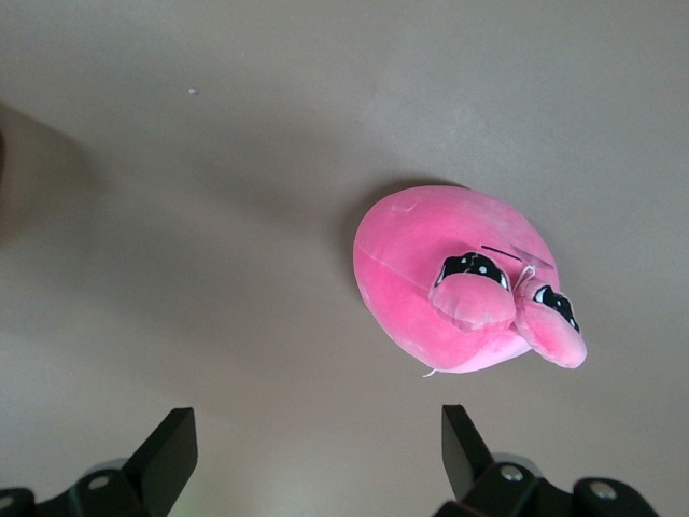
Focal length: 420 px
(1) Which side of the fingers is the toy on, and how far over?
Solution: right 80 mm
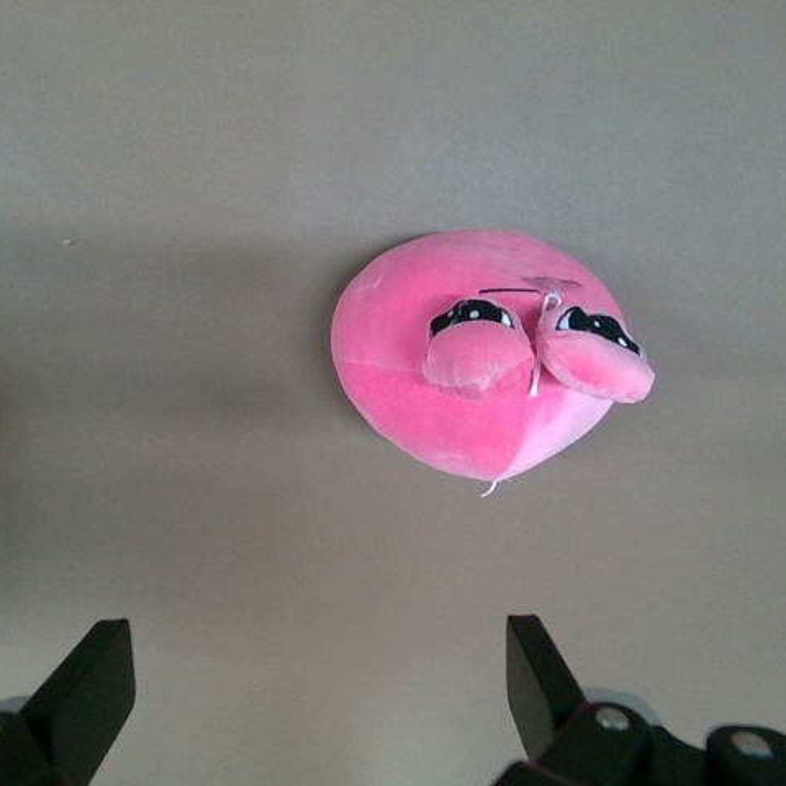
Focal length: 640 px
(2) Which side of the fingers is the toy @ (483,351) on, and how far over?
Solution: right 66 mm
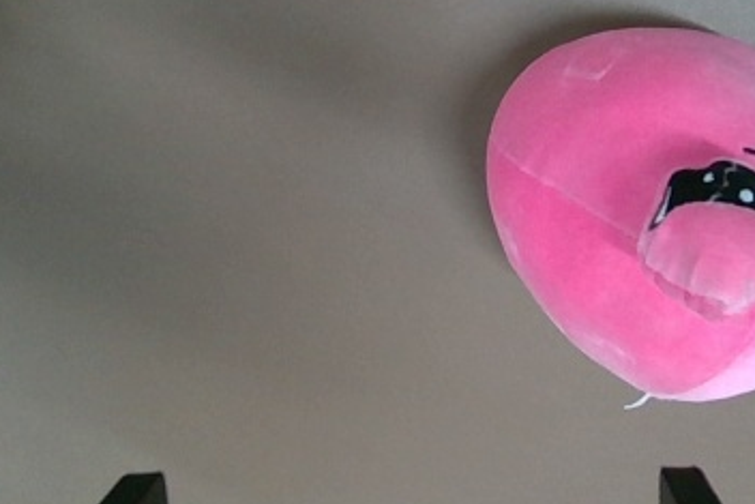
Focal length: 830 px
(3) Which side of the fingers is the toy on, and how far over?
Solution: right 83 mm
